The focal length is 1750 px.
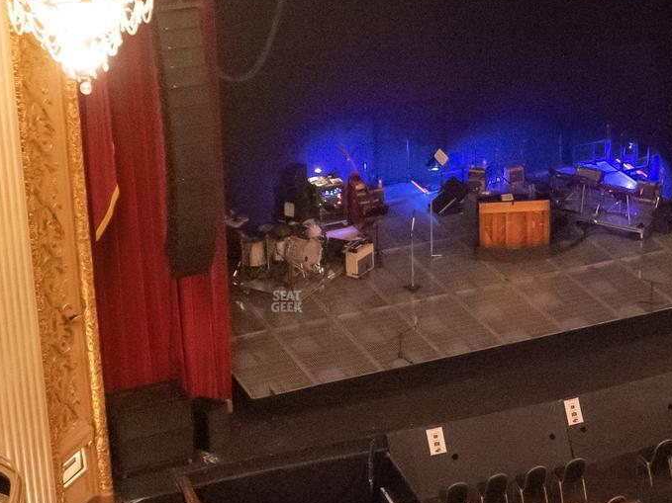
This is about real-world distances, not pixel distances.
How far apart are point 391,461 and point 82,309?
278cm

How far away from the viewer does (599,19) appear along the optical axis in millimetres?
16622

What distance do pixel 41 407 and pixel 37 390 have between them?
0.12 m

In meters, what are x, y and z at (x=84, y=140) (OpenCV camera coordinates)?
(-1.68, -0.75, 12.04)

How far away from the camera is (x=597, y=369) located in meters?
14.6

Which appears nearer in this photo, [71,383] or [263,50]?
[71,383]

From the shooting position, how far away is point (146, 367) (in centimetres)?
1346

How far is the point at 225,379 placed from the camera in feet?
45.2

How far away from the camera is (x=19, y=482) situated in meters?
11.5

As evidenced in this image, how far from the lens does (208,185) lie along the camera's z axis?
41.2 feet

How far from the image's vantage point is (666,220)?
17089 mm

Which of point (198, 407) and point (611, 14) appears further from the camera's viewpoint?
point (611, 14)

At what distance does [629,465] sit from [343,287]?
3153mm

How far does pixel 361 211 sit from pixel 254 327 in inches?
78.5

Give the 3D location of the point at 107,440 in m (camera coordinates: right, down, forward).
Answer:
(-1.63, 1.36, 12.92)

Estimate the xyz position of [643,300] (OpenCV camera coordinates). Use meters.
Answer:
(2.74, 0.44, 15.42)

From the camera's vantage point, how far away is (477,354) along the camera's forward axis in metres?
14.6

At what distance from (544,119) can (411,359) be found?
3881 mm

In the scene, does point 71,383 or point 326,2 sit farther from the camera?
point 326,2

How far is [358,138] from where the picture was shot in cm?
1683

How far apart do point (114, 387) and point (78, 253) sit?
1.62 metres
